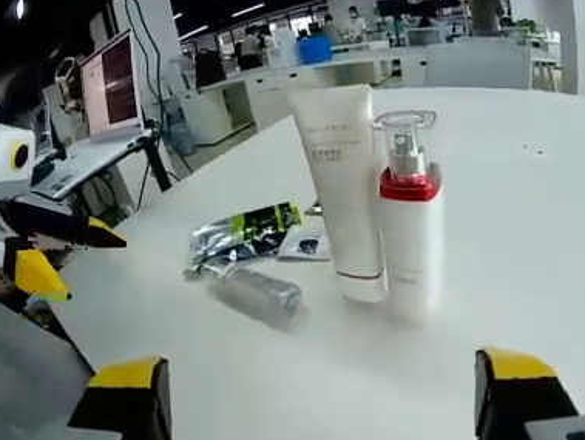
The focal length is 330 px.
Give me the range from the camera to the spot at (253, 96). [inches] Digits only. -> 119.6
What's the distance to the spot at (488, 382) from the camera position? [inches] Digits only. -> 2.8
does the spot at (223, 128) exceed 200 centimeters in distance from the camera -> Yes.
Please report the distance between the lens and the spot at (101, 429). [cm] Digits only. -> 6.1
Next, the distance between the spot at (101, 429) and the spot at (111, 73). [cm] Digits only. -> 79.0
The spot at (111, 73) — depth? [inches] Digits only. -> 24.7
